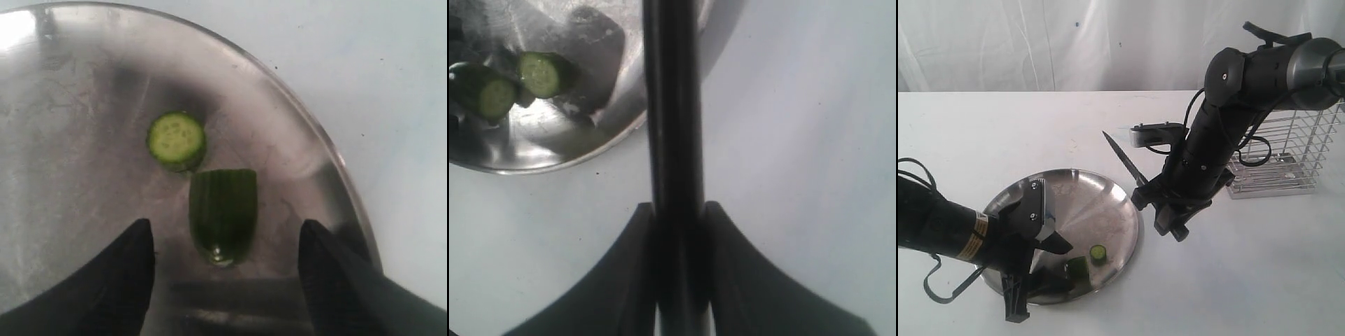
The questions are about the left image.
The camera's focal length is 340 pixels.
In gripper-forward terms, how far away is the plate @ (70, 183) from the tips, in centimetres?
3.0 centimetres
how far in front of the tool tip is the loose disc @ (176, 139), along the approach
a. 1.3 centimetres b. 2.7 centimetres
b
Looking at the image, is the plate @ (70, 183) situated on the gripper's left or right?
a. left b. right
a
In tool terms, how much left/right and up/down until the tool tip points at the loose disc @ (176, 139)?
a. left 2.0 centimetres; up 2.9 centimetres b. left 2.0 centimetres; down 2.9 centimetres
a
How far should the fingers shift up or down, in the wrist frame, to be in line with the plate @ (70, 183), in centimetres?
up 0.9 centimetres
